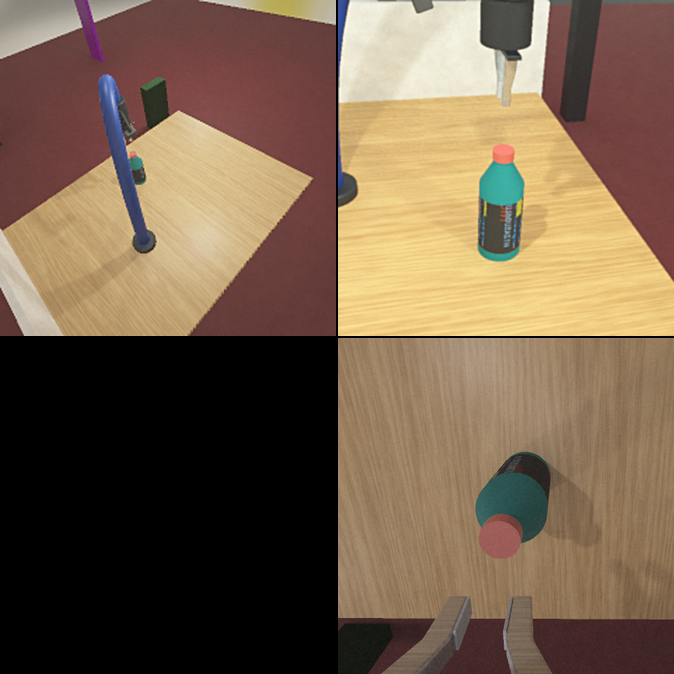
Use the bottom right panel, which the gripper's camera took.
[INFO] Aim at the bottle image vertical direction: up
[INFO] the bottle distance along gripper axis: 0.094 metres
